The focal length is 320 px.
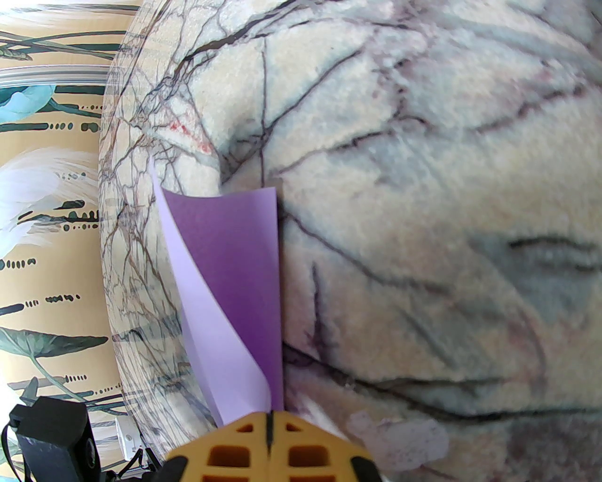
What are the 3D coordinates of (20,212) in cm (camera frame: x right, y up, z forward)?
(-50.7, 6.4, 47.2)

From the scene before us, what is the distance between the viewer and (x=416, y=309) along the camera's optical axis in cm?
7.0

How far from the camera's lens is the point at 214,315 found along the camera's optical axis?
0.355ft

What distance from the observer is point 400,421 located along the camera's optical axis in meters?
0.073

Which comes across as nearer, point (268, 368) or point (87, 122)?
point (268, 368)

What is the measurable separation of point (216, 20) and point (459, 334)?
0.582 feet

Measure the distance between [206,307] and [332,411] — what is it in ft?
0.188

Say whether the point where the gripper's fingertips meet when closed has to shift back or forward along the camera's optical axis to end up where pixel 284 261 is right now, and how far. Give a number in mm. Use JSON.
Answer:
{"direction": "forward", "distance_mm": 19}

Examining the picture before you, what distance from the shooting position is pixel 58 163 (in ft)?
1.694

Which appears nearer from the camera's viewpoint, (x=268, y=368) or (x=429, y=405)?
(x=429, y=405)

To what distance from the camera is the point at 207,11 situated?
0.146 m

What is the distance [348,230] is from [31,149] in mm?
671

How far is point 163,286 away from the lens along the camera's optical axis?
21.9cm

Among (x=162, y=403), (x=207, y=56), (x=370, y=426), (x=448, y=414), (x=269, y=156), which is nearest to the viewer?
(x=448, y=414)

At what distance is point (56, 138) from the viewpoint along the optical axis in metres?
0.506

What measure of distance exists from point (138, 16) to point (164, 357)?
16.23 inches

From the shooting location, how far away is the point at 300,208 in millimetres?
100

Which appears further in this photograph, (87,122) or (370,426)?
(87,122)

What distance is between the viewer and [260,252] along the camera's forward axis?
11.0 centimetres

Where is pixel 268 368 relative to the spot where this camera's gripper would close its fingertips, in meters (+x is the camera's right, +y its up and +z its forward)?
(-0.004, 0.003, 0.021)

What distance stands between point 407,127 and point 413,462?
0.093 meters

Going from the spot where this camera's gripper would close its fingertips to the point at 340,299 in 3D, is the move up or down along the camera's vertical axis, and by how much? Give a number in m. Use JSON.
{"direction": "up", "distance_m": 0.033}

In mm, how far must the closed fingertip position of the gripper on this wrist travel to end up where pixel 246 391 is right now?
24

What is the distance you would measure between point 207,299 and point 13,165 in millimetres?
635

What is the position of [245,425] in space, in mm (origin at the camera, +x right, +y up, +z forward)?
(-7, -50, 76)

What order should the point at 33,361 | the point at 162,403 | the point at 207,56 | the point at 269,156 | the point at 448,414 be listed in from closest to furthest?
the point at 448,414, the point at 269,156, the point at 207,56, the point at 162,403, the point at 33,361

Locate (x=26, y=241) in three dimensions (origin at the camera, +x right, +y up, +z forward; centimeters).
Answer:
(-49.7, 0.6, 48.3)
